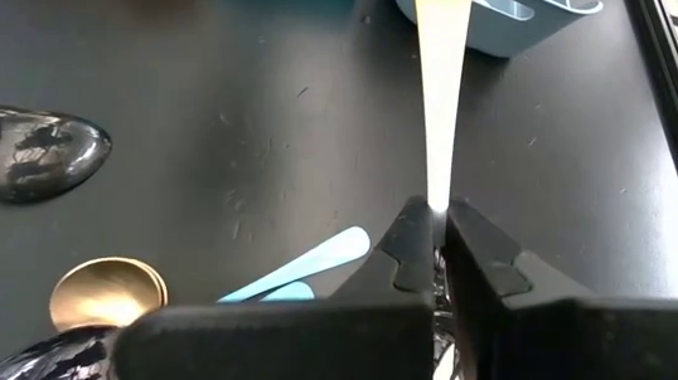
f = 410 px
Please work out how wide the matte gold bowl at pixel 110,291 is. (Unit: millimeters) Approximately 28 millimeters
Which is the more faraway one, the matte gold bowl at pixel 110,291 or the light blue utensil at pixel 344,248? The light blue utensil
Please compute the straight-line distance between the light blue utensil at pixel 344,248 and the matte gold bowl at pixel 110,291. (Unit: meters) Approximately 0.11 meters
